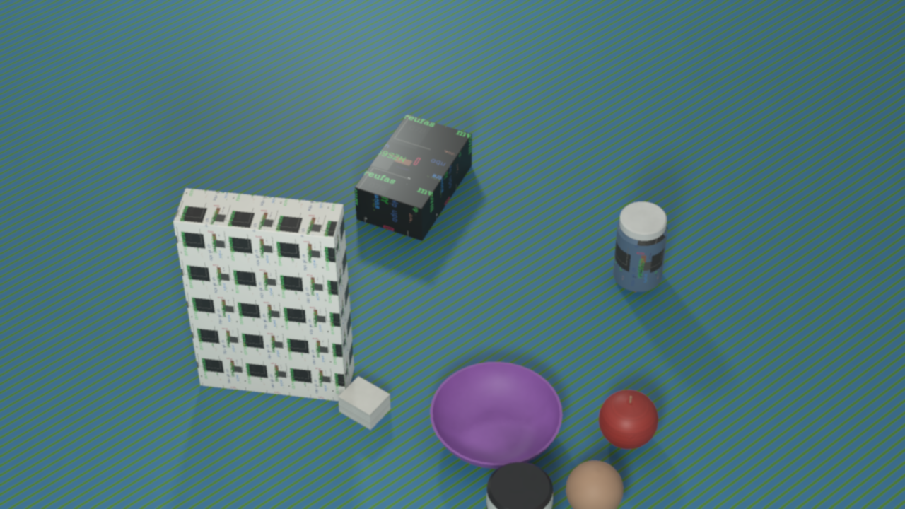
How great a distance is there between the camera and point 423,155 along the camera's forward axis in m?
2.410

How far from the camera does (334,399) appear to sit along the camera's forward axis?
219.2 centimetres

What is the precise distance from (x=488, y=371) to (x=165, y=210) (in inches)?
21.31

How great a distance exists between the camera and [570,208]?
242.6cm

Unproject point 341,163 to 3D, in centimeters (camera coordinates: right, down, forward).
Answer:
(-15.6, -12.8, 249.0)

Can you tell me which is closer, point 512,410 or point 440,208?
point 512,410

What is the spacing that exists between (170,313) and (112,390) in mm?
141

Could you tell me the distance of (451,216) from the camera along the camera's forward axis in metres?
2.416

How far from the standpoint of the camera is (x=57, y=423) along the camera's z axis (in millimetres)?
2171

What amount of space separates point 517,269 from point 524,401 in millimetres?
234

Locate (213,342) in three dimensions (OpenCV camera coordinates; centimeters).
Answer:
(-29.0, 10.7, 214.6)

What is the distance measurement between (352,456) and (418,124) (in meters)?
0.537

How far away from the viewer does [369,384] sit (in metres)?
2.173

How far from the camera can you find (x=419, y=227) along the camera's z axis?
236.6 centimetres

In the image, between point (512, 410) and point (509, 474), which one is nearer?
point (509, 474)

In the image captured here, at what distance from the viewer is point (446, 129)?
2447 millimetres
